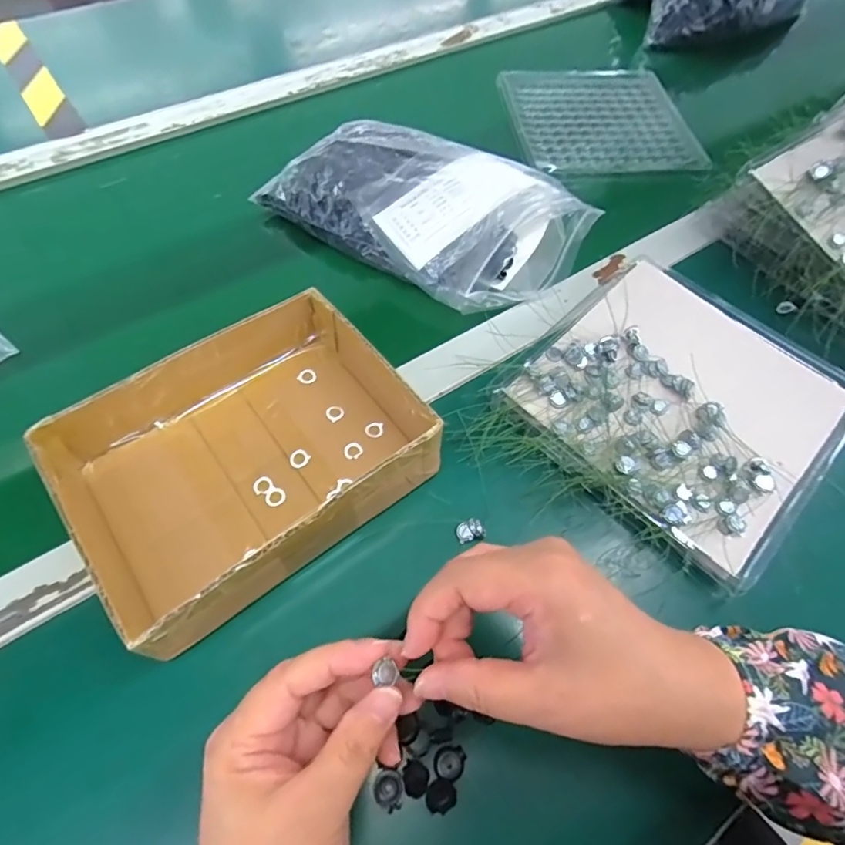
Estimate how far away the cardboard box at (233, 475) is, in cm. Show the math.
Edges: (91, 579), (432, 410)
Actual size ≈ 25.1 cm
Size in pixels = √((432 - 91)² + (579 - 410)²) = 381 px
Focal length ≈ 500 px
Depth = focal length · actual size / size in pixels = 500 · 25.1 / 381 = 32.9 cm
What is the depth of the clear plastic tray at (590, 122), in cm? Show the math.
Edges: (497, 77), (711, 165)
Actual size ≈ 28.1 cm
Size in pixels = √((711 - 497)² + (165 - 77)²) = 231 px
Depth = focal length · actual size / size in pixels = 500 · 28.1 / 231 = 60.8 cm
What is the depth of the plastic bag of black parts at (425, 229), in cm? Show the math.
Edges: (312, 146), (566, 276)
Actual size ≈ 26.8 cm
Size in pixels = √((566 - 312)² + (276 - 146)²) = 285 px
Depth = focal length · actual size / size in pixels = 500 · 26.8 / 285 = 47.0 cm
